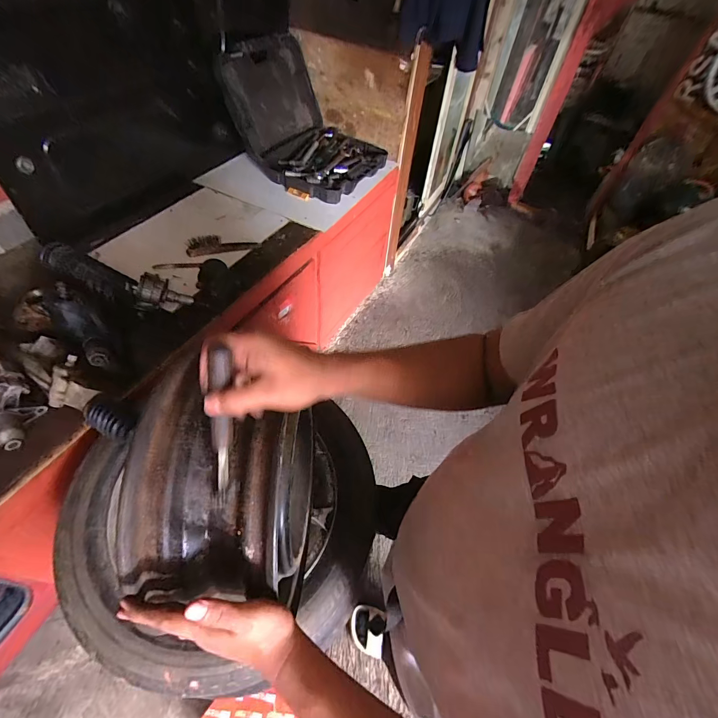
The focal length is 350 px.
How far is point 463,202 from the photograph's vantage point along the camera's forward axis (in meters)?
2.468

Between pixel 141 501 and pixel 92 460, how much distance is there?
393 mm

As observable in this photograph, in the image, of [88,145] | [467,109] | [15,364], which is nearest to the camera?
[15,364]

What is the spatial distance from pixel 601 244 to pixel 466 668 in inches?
94.95

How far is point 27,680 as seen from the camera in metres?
0.993

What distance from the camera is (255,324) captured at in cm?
108.8

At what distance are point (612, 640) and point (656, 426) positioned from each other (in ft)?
0.342

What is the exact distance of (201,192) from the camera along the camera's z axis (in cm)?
122.4

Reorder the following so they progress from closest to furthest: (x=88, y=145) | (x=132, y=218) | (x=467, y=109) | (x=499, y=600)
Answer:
(x=499, y=600)
(x=88, y=145)
(x=132, y=218)
(x=467, y=109)

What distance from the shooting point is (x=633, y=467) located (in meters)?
0.186

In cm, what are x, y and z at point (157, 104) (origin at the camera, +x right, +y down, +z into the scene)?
(-61.4, -77.4, 107.9)

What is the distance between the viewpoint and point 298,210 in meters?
1.273

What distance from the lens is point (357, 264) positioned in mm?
1792

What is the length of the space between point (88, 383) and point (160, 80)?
0.940 metres

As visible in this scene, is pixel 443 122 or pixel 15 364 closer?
pixel 15 364

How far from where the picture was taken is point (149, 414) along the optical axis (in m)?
0.387

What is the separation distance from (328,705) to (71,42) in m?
1.414

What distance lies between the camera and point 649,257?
0.235 meters

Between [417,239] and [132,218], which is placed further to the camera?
[417,239]

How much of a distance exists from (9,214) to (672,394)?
1.339 meters

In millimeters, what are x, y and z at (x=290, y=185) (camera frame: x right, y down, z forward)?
(-246, -623, 1272)

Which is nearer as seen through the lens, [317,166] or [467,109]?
[317,166]

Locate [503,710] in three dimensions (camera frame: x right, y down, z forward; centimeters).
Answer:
(8.9, 21.6, 21.8)
